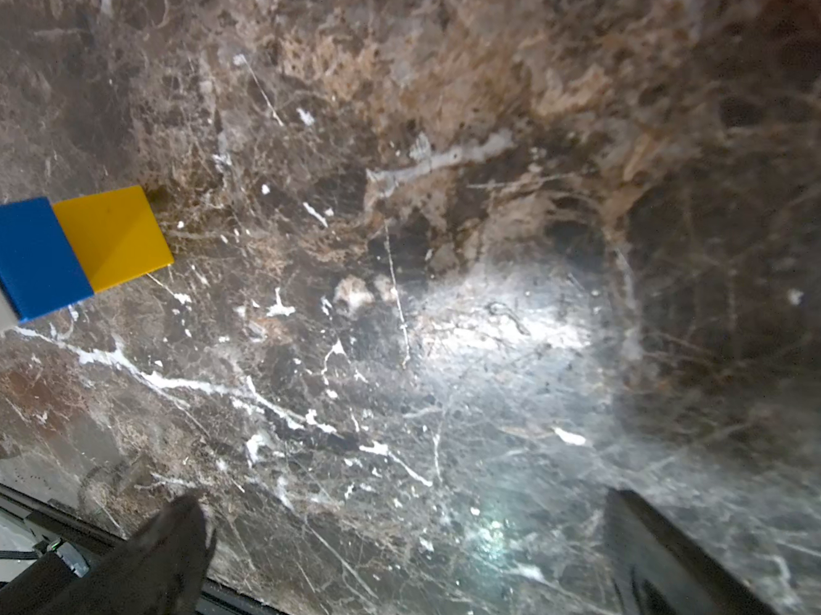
Would a 30mm advance of the TCP along its approach vector fall short of the blue lego brick at (18, 236)? (Y/N) Answer: Y.
If the gripper were to line up with the blue lego brick at (18, 236), would it shift left or right? Answer in a sentence. Answer: With respect to the fingers, the blue lego brick at (18, 236) is located on the left.
What's the image-vertical offset of the blue lego brick at (18, 236) from the gripper's line in the wrist camera? Answer in a sentence. Answer: The up/down offset of the blue lego brick at (18, 236) from the tool axis, in the end effector's frame, is 45mm up.
